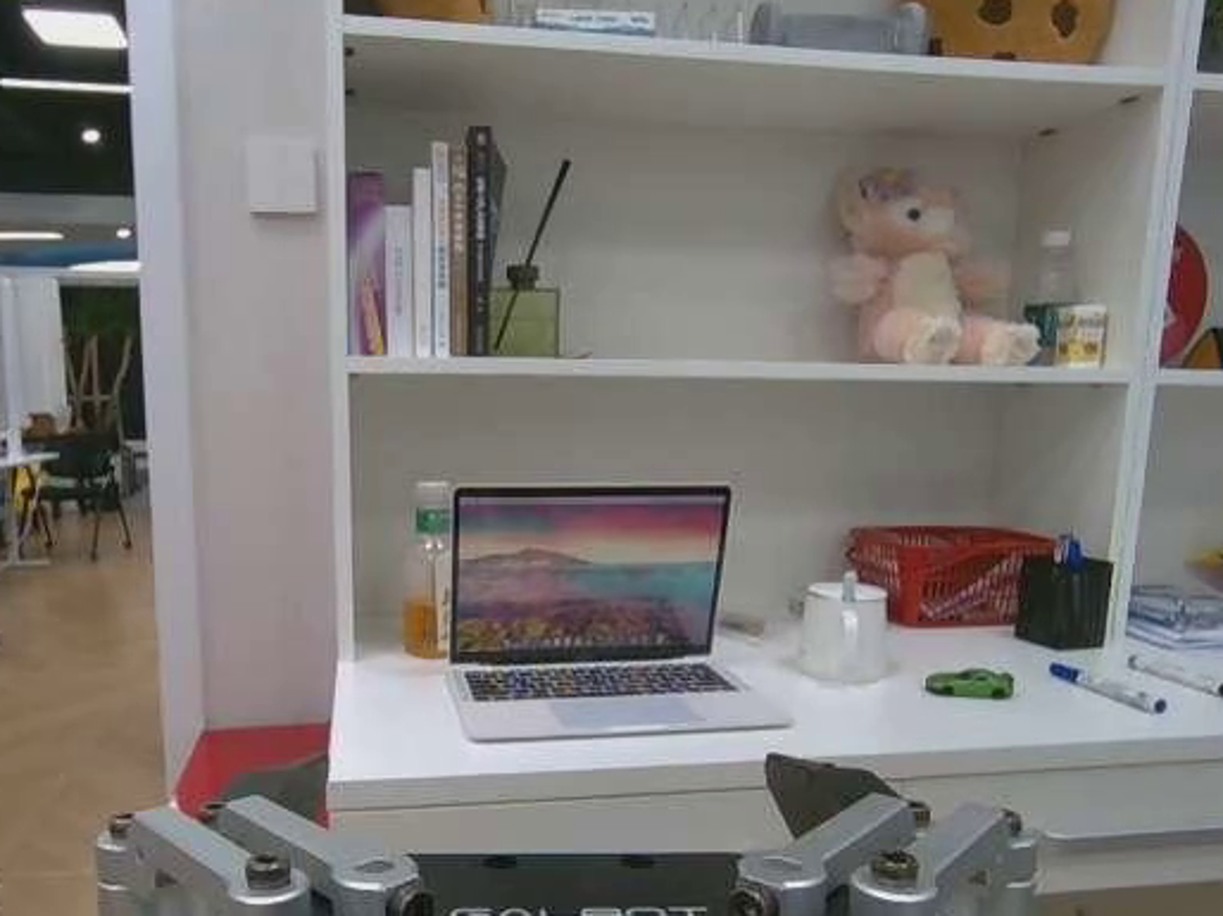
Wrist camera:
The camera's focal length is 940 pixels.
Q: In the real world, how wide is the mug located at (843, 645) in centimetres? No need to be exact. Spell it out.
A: Nine centimetres
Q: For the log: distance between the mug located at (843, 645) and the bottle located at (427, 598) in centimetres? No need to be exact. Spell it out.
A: Forty-six centimetres
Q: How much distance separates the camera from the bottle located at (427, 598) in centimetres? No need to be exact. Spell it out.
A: One hundred nine centimetres
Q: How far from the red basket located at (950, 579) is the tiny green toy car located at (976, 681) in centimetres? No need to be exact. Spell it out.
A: Thirty-two centimetres
